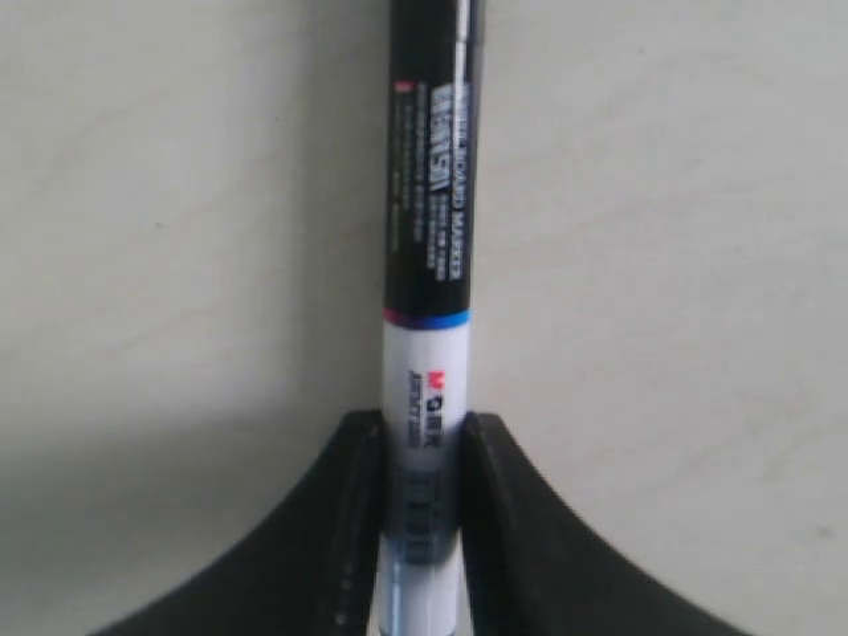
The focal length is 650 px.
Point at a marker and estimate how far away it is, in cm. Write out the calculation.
Pixel: (427, 265)
Edge pixels: (384, 316), (469, 318)
Apparent span = √((469 − 384)² + (318 − 316)²) = 85 px
Physical span ≈ 1.3 cm
Depth = focal length × physical span / apparent span = 650 × 1.3 / 85 = 9.9 cm
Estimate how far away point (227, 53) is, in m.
0.110
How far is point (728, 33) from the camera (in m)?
0.110
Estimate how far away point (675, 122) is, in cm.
11.4
